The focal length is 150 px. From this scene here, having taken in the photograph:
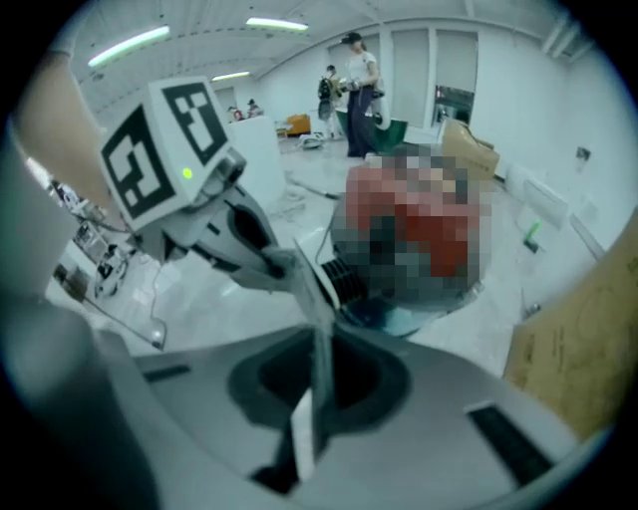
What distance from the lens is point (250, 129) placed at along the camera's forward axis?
2.272 ft

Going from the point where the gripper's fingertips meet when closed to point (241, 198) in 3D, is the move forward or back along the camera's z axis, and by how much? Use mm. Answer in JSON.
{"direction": "forward", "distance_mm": 35}

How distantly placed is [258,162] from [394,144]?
7.116 feet

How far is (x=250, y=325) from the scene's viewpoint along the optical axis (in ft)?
1.545

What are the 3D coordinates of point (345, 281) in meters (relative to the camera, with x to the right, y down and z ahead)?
(0.021, 0.030, 0.142)

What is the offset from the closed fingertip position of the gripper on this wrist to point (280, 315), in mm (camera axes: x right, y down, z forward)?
(-144, 176, 388)

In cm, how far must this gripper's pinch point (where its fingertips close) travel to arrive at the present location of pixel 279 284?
7.1

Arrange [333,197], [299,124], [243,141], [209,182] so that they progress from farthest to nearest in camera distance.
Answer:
[299,124]
[333,197]
[243,141]
[209,182]

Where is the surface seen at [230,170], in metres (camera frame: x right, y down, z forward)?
(-0.074, -0.064, 0.100)

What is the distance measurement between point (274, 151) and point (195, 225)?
42.47 inches

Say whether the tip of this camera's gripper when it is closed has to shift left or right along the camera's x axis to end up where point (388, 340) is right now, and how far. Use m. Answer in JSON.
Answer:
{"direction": "right", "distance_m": 0.041}

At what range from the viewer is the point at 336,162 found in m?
1.649

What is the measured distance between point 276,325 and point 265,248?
0.414m

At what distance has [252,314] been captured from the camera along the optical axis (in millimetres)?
498

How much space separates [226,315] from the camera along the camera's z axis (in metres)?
0.492

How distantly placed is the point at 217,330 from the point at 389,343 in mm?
630

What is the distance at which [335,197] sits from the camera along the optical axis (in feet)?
3.390

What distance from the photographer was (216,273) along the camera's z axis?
626 mm

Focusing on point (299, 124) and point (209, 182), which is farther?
point (299, 124)

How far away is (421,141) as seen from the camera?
241.3cm

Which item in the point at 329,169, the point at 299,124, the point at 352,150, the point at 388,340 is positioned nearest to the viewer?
the point at 388,340

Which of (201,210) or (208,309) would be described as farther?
(208,309)

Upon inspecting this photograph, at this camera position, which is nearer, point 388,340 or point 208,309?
point 388,340

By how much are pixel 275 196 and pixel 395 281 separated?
43.69 inches

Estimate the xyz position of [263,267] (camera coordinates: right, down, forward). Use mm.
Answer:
(-59, 17, 143)

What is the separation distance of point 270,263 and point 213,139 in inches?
4.78

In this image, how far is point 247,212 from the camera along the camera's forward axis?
0.470 ft
